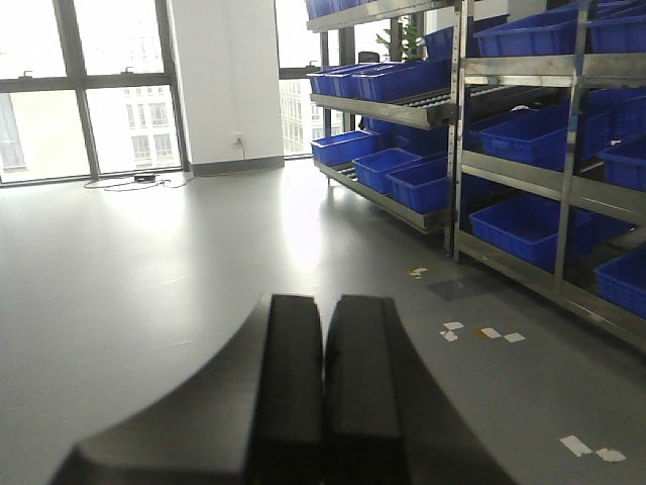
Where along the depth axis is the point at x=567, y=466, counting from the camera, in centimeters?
About 127.2 centimeters.

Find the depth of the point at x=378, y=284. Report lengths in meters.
About 2.356 meters.

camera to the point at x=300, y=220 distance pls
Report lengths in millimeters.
About 3379 millimeters.

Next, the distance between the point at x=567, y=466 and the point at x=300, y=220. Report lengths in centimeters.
About 231.5 centimeters.

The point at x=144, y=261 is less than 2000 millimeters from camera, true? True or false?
False.

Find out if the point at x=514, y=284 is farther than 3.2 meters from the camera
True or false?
False.

